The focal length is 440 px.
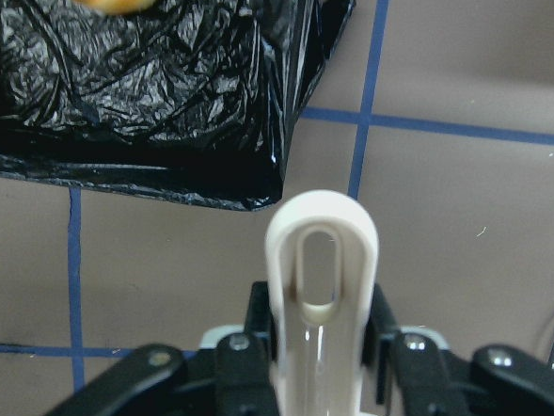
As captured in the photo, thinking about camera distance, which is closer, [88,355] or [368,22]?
[368,22]

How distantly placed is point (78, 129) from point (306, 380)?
0.872 feet

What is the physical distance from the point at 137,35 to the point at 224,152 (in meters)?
0.105

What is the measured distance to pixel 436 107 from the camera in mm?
377

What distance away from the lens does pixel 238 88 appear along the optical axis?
0.325 m

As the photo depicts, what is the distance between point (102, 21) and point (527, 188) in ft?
1.263

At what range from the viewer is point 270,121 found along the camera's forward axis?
323 millimetres

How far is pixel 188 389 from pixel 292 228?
1.88 inches

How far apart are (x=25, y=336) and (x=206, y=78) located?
27.8 cm

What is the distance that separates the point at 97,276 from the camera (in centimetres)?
38.0

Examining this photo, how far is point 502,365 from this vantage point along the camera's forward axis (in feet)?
0.321

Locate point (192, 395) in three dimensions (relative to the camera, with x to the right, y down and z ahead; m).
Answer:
(-0.020, 0.044, 0.102)

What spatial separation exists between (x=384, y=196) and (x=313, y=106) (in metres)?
0.101

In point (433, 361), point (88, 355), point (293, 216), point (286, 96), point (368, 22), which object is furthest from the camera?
point (88, 355)

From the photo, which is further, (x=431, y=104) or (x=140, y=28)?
(x=431, y=104)

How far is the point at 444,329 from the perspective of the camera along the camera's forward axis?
41.8 cm

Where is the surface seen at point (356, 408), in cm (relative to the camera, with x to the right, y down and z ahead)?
(2.7, 6.8, 14.7)

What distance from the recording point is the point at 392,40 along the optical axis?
36.3cm

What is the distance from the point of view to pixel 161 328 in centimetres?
39.6

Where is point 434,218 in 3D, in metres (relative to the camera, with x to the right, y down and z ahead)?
(0.143, 0.010, 0.395)

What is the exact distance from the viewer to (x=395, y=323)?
0.124 m

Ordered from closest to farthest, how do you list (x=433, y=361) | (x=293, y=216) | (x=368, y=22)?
(x=433, y=361) → (x=293, y=216) → (x=368, y=22)

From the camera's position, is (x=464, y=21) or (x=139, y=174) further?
(x=464, y=21)
